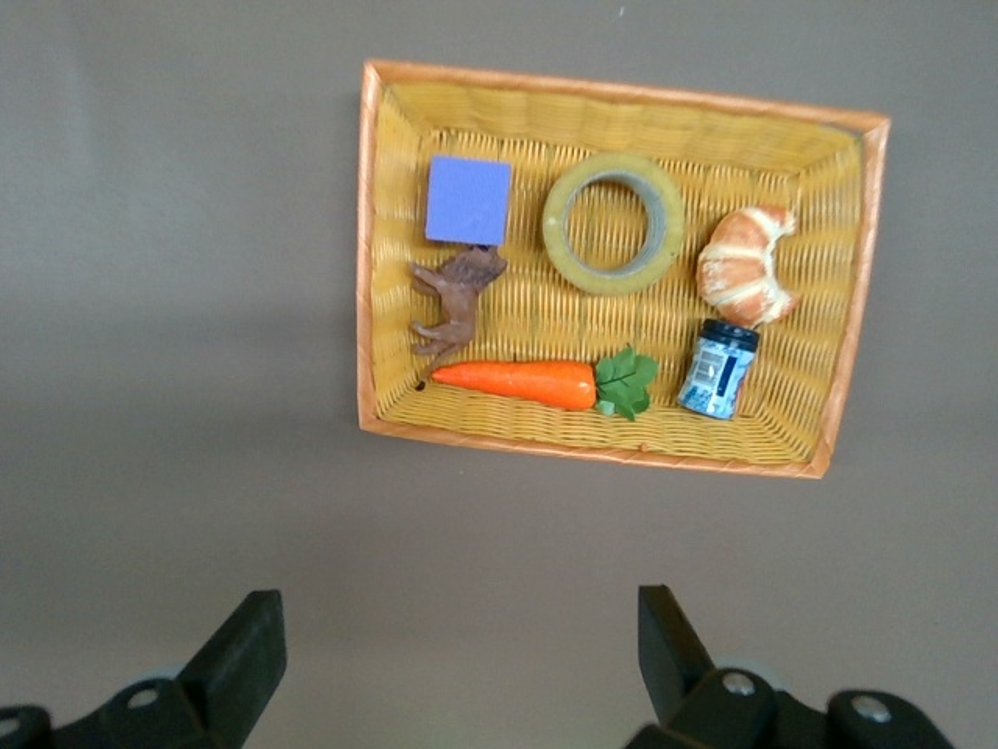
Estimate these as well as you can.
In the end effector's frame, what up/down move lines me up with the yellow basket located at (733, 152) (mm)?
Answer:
It's 202 millimeters up in the gripper's frame.
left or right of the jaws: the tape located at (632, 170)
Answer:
Looks like right.
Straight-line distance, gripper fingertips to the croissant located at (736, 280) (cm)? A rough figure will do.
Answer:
I estimate 40 centimeters.
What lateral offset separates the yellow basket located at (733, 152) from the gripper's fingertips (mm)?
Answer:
Approximately 200 millimeters right.
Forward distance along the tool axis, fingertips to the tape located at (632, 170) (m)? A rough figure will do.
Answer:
Close to 0.32 meters.
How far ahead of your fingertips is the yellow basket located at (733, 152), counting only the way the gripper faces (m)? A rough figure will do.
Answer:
That'd be 0.34 meters.
